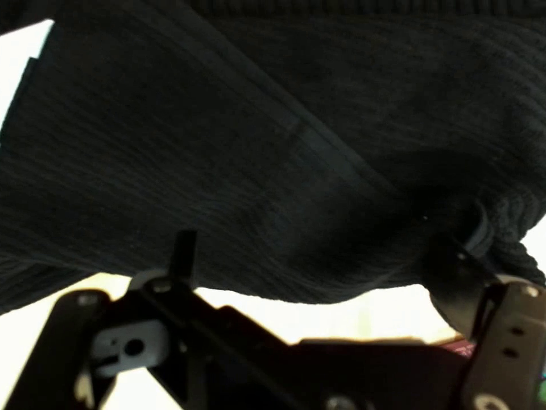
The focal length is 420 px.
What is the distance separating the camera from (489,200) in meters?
0.201

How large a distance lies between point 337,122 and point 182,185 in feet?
0.272

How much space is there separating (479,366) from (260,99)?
0.494 feet

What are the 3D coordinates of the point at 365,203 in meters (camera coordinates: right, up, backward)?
(0.048, 0.001, -0.224)

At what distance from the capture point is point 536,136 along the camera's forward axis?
19.4 centimetres

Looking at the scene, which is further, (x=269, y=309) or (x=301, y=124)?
(x=269, y=309)

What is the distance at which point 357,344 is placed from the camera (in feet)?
0.323

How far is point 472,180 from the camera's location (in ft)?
0.702

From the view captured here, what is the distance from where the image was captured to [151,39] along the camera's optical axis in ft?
0.626

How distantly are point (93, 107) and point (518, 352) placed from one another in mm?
186

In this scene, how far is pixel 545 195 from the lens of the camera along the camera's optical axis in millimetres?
202

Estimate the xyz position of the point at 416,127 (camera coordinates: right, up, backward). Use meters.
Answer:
(0.070, 0.039, -0.214)

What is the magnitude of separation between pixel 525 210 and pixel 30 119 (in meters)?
0.236

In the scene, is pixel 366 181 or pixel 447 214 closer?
pixel 447 214

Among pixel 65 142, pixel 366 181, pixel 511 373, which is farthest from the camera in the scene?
pixel 366 181

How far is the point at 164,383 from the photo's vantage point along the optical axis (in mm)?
108

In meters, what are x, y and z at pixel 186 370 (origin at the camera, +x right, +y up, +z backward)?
(-0.021, -0.039, -0.098)

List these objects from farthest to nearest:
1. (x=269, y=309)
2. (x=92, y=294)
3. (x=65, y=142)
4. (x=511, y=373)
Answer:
(x=269, y=309), (x=65, y=142), (x=92, y=294), (x=511, y=373)

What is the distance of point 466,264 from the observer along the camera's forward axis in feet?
0.460

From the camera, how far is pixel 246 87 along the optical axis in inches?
7.85

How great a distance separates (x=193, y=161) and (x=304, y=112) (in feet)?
0.194

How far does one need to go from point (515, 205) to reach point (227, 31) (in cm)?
15.6

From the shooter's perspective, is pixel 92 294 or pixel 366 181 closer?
pixel 92 294
